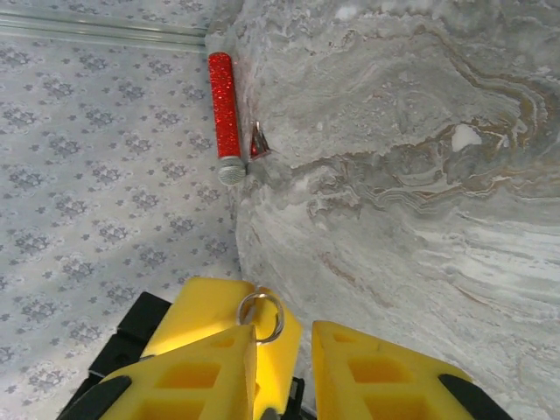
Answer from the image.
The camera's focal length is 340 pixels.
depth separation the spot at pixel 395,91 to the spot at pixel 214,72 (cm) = 31
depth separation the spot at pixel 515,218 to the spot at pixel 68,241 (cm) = 41
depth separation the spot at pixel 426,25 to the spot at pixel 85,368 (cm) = 35
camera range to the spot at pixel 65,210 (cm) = 62
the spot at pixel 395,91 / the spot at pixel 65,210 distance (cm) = 61
